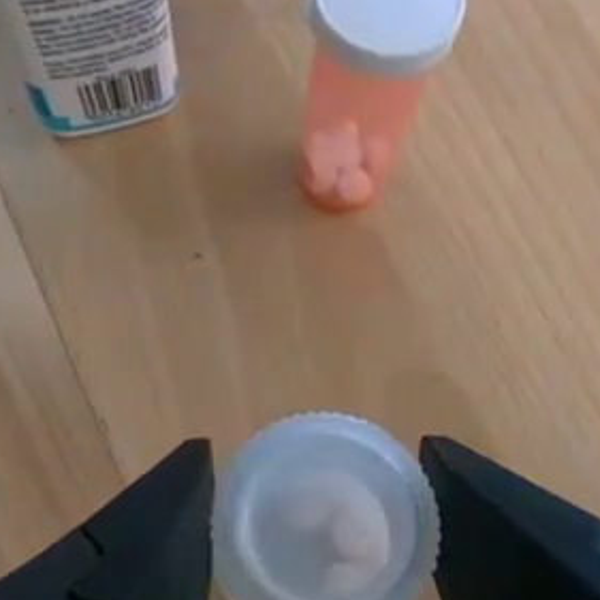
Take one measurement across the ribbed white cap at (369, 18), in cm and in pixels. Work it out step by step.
Real span ≈ 2.5 cm
Endpoints: (312, 18), (462, 18)
Span in pixels = 462 - 312 = 150 px
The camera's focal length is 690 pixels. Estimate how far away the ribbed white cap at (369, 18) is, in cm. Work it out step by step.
Depth = focal length * real span / span in pixels = 690 * 2.5 / 150 = 11.5 cm
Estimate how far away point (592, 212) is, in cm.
17.3
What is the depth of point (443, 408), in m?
0.16
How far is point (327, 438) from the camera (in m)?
0.09
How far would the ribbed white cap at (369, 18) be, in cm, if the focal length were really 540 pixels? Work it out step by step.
Depth = focal length * real span / span in pixels = 540 * 2.5 / 150 = 9.0 cm
